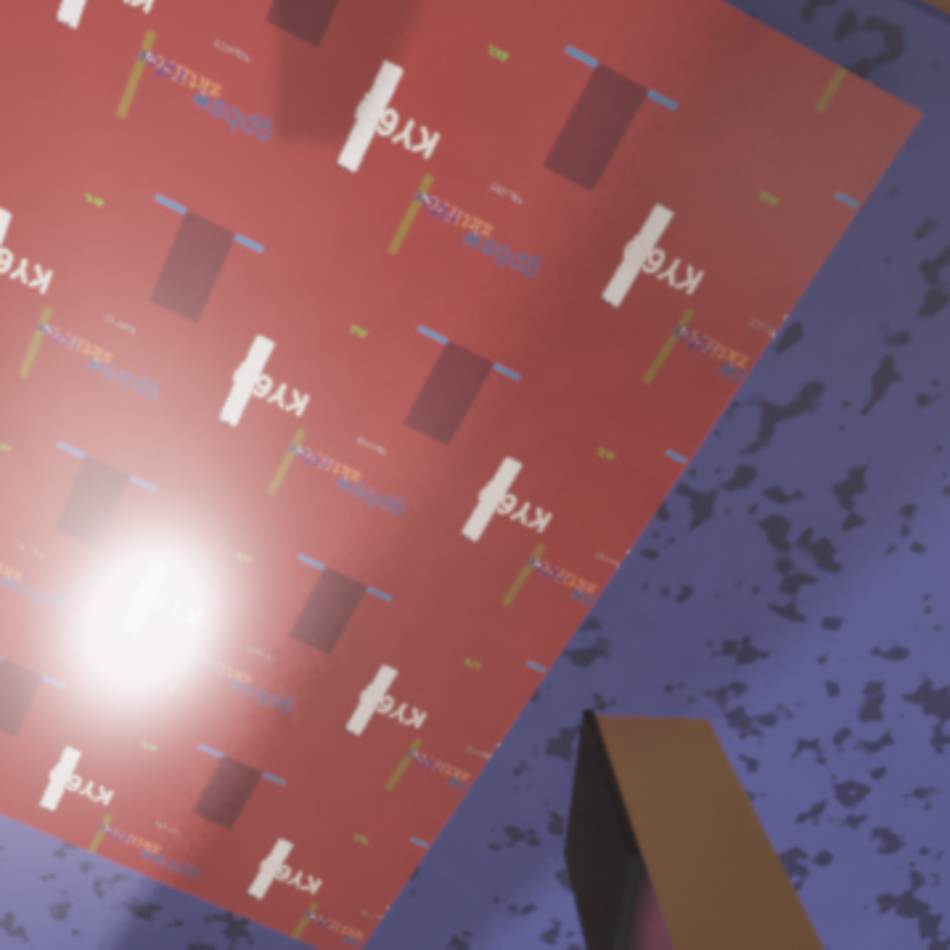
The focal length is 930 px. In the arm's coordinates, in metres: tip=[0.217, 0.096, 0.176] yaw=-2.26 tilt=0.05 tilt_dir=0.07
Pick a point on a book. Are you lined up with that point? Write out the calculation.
Book: pixel (310, 377)
Going straight down, the gripper lands at: (334, 455)
Error right in the picture ≈ -0.005 m
Error up in the picture ≈ 0.017 m
Picture right, in the arm's axes = (cos(yaw), sin(yaw)) = (cos(-2.26), sin(-2.26)) = (-0.636, -0.772)
Picture up, in the arm's axes = (-sin(yaw), cos(yaw)) = (0.772, -0.636)
Move = error right × picture right + error up × picture up = -0.005 × (-0.636, -0.772) + 0.017 × (0.772, -0.636) = (0.016, -0.007) m
New position = tip + move = (0.217, 0.096) + (0.016, -0.007) = (0.233, 0.089) m
Length of the move = √(0.016² + (-0.007)²) = 0.017 m
Lined up (within 0.02 m)? 0.017 < 0.02, so yes
